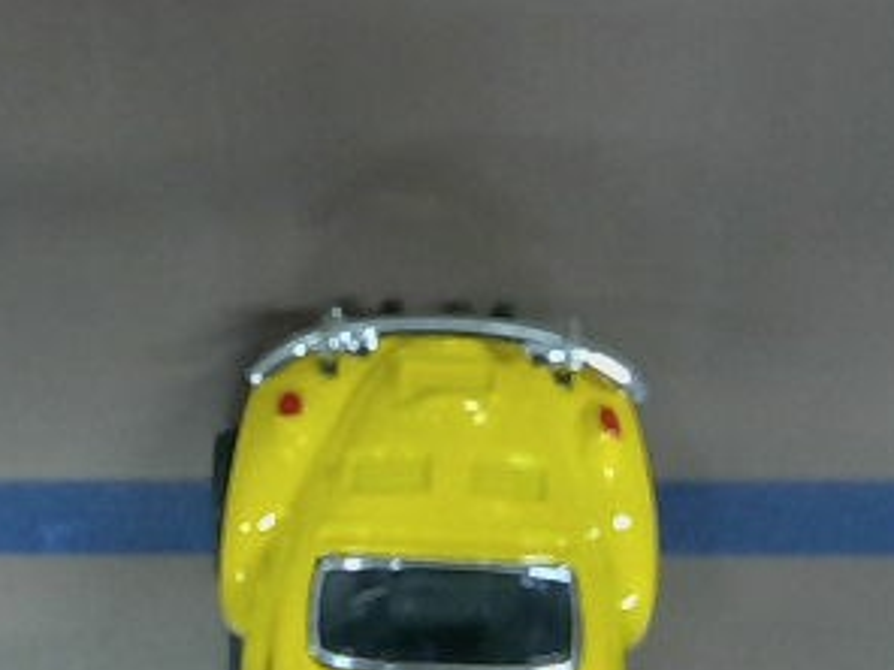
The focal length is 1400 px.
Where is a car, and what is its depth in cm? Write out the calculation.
Position in the image: (439, 511)
Edge pixels: (240, 660), (623, 660)
Span in pixels = 623 - 240 = 383 px
Physical span ~ 3.8 cm
Distance = focal length * physical span / span in pixels = 1400 * 3.8 / 383 = 13.9 cm
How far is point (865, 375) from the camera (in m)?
0.16
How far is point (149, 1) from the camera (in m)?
0.15
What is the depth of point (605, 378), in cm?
15.2
